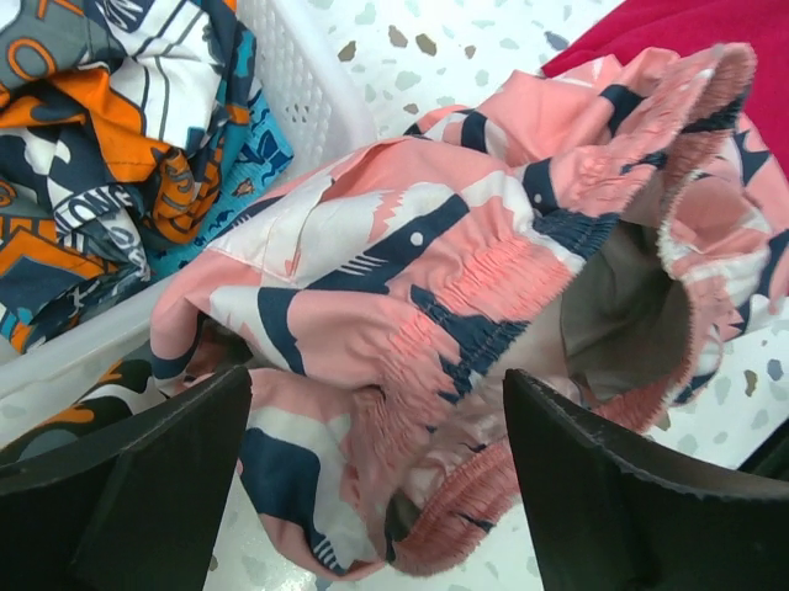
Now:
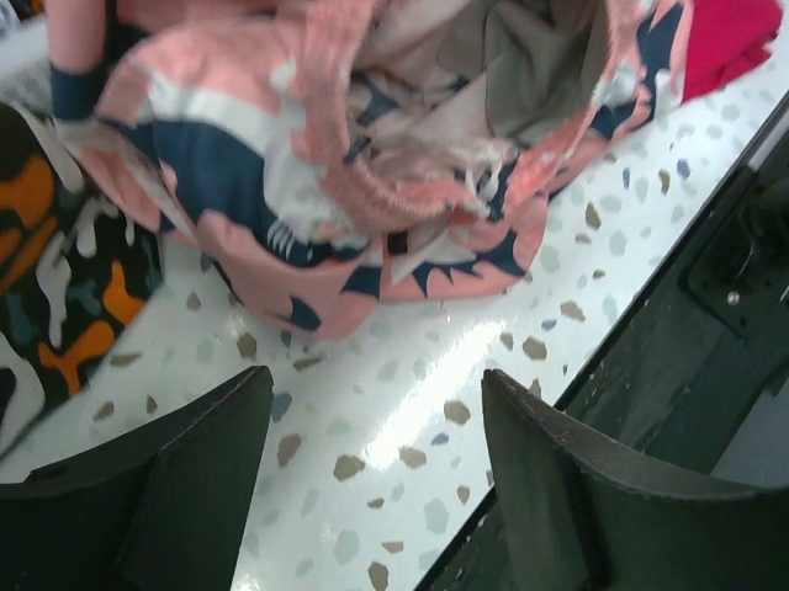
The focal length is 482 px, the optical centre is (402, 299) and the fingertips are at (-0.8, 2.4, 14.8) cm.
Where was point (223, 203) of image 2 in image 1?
[279, 508]
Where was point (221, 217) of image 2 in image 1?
[276, 519]
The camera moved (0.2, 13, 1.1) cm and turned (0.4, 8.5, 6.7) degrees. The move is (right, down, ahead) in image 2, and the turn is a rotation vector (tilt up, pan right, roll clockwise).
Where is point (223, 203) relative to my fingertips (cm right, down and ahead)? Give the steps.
Same point in image 1: (279, 508)
Lens distortion: small
With the camera's turn undone = (279, 508) rotated by (-0.4, -8.5, -6.7) degrees = (226, 540)
Disparity in y = 540 - 203 = 337 px
Pixels from centre = 540 - 299 = 241 px
Depth = (focal length * move down - pixels from centre * move ahead) / disparity = (482 * 13 - 241 * 1.1) / 337 = (6266 - 265.1) / 337 = 6000.9 / 337 = 17.8 cm
Right of the camera = (x - centre x) * depth / focal length = (223 - 402) * 17.8 / 482 = -6.6 cm
Down from the camera = (y - centre y) * depth / focal length = (203 - 299) * 17.8 / 482 = -3.5 cm
Offset = (right, down, depth) - fingertips = (-6.6, -3.5, 17.8) - (-0.8, 2.4, 14.8) = (-5.8, -5.9, 3.0) cm
Between the fingers? no
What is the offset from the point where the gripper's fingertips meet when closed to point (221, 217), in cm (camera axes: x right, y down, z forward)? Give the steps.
Same point in image 1: (276, 519)
Lens distortion: small
With the camera's turn undone = (276, 519) rotated by (-0.4, -8.5, -6.7) degrees = (224, 552)
Disparity in y = 552 - 217 = 335 px
Pixels from centre = 552 - 299 = 253 px
Depth = (focal length * move down - pixels from centre * move ahead) / disparity = (482 * 13 - 253 * 1.1) / 335 = (6266 - 278.3) / 335 = 5987.7 / 335 = 17.9 cm
Right of the camera = (x - centre x) * depth / focal length = (221 - 402) * 17.9 / 482 = -6.7 cm
Down from the camera = (y - centre y) * depth / focal length = (217 - 299) * 17.9 / 482 = -3.0 cm
Offset = (right, down, depth) - fingertips = (-6.7, -3.0, 17.9) - (-0.8, 2.4, 14.8) = (-5.9, -5.4, 3.1) cm
Between the fingers? no
